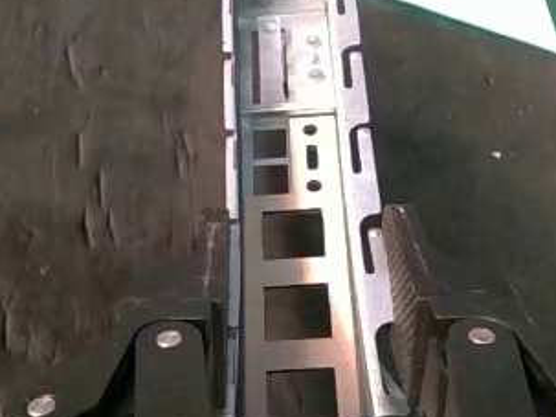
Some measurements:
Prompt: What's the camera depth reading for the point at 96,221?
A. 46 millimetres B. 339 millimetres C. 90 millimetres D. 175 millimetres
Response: D

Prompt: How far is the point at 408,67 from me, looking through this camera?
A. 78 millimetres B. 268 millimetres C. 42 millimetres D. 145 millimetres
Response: B

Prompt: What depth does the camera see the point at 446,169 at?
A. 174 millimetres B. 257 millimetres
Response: B

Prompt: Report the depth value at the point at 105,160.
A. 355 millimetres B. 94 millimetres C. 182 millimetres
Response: C

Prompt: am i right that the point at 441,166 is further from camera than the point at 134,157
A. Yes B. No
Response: A

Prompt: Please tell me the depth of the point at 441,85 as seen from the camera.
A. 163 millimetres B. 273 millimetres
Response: B

